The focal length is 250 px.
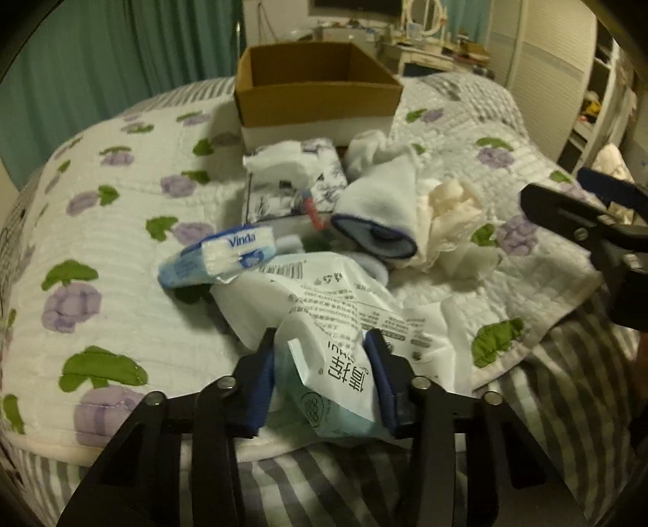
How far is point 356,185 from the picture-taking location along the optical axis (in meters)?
0.169

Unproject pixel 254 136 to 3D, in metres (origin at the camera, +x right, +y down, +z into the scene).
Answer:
(-0.077, -0.156, 0.249)

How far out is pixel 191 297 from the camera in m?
0.155

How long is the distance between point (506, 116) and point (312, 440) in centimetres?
54.8

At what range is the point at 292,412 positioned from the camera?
100mm

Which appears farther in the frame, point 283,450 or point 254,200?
point 254,200

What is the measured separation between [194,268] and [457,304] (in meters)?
0.170

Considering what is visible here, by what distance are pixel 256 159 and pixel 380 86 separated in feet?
0.504

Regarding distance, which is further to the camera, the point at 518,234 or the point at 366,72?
the point at 366,72

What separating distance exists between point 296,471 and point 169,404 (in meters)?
0.064

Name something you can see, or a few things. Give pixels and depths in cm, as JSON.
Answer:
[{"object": "blue Vinda tissue pack", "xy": [218, 255], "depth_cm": 10.8}, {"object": "cream cloth", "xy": [454, 219], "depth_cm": 16.6}, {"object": "floral tissue box", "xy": [292, 190], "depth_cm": 17.8}, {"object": "white printed soft pack", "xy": [344, 316], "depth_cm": 10.6}, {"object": "white sock", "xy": [384, 211], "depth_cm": 15.8}, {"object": "open cardboard box", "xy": [316, 93], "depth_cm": 20.8}]

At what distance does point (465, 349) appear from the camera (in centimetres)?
11.9

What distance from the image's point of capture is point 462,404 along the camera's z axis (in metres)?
0.068

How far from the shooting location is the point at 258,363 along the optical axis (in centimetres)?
8.9

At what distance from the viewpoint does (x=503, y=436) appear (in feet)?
0.160

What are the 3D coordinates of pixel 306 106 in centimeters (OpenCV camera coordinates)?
(-1.5, -17.5, 22.1)

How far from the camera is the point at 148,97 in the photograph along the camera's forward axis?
132.0 cm

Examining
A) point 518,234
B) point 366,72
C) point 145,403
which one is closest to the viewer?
point 145,403
